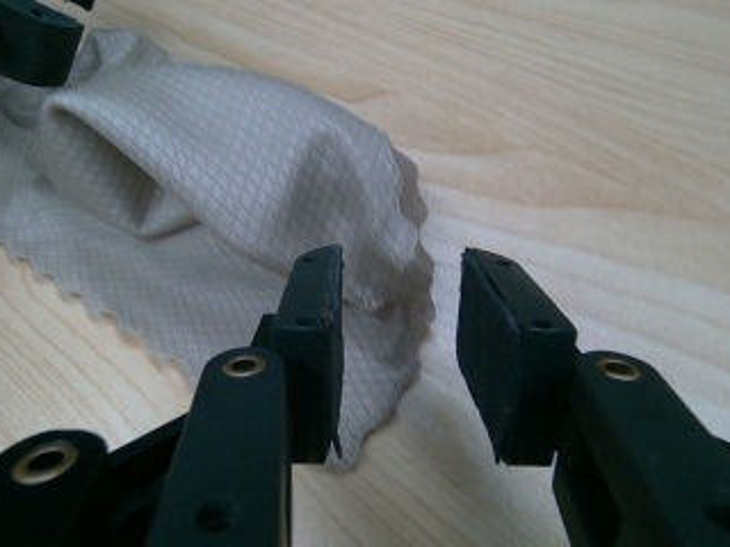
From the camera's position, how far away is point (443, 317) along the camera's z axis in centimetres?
13.8

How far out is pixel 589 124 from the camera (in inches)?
6.69

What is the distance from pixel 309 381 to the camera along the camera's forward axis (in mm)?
74

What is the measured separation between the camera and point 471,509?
11.5 cm

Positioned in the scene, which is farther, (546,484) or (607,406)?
(546,484)

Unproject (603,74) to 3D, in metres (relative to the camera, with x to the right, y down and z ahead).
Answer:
(0.088, -0.073, 0.182)

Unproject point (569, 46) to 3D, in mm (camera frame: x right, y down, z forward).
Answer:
(79, -88, 191)

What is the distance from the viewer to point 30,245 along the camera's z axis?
164mm

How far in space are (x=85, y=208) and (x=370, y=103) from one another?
0.348ft

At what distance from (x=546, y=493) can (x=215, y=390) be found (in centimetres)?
8.7

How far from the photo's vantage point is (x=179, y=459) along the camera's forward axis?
0.053 m

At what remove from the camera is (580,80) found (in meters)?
0.181

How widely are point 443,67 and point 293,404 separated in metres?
0.158

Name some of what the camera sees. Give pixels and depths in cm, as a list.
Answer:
- cloth [224,192]: 12.6 cm

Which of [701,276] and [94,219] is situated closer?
[701,276]

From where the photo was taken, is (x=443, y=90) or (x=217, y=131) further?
(x=443, y=90)

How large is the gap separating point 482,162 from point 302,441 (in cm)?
11.9

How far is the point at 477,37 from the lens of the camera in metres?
0.199
